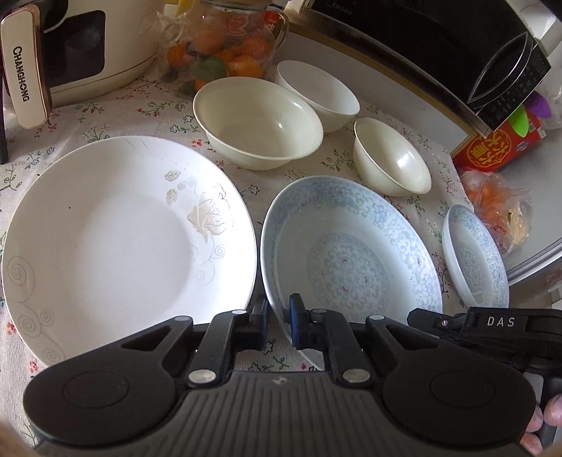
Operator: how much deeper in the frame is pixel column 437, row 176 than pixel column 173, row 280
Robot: 20.6 centimetres
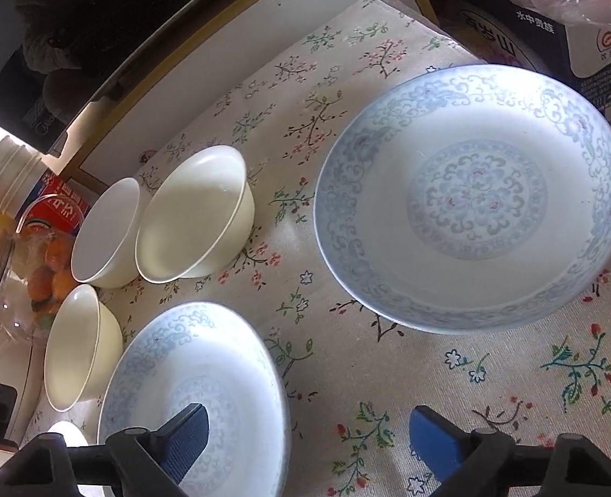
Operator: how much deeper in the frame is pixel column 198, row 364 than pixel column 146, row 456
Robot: 15.2 centimetres
